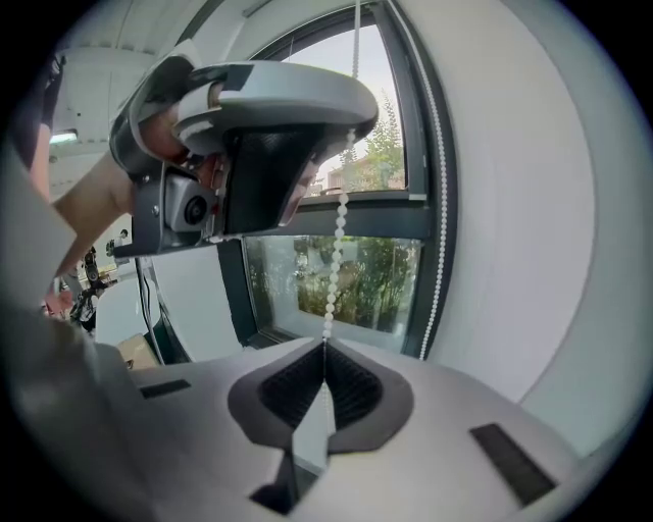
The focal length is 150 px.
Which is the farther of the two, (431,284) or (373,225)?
(373,225)

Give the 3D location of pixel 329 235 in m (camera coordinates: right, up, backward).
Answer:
(0.002, 0.067, -0.372)

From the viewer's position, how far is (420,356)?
0.280m

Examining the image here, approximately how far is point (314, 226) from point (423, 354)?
393 millimetres

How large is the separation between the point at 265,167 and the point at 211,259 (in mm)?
631

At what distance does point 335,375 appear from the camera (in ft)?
0.236

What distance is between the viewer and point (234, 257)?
2.087 ft

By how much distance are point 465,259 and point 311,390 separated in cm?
24.3

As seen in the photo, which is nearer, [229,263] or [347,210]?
[347,210]

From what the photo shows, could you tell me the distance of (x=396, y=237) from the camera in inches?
11.87

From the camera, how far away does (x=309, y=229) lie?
1.287ft

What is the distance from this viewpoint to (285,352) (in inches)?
2.65

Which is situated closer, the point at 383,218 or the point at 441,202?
the point at 441,202

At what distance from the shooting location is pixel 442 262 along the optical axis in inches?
8.98

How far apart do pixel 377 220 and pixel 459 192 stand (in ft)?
0.537

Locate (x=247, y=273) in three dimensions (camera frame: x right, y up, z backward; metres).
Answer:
(-0.400, -0.056, -0.707)

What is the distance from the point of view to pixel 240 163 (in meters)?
0.102
